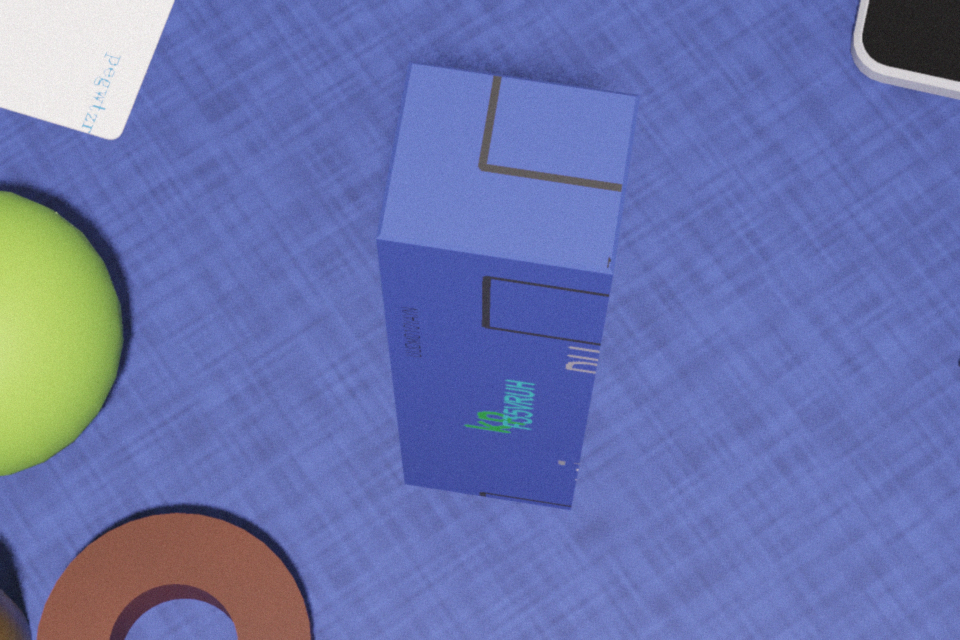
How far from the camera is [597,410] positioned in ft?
1.948

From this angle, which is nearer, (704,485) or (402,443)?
(402,443)

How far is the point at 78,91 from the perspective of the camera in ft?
2.037

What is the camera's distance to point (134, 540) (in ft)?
1.847

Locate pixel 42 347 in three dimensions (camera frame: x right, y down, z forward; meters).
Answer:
(-0.104, 0.007, 0.536)

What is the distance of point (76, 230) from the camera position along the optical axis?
563mm

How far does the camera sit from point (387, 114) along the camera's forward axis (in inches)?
24.41

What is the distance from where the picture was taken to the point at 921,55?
2.025ft

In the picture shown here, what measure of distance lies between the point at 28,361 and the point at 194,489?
70mm

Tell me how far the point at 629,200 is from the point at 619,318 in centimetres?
3.4

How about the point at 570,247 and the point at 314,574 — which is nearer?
the point at 570,247

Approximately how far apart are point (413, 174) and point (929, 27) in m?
0.252

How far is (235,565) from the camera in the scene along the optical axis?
561 mm

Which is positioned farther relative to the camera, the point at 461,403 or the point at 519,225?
the point at 461,403

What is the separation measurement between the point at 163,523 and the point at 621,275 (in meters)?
0.140

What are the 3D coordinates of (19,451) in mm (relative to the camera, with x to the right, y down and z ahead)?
(-112, 32, 548)

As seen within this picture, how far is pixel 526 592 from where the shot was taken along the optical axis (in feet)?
1.898
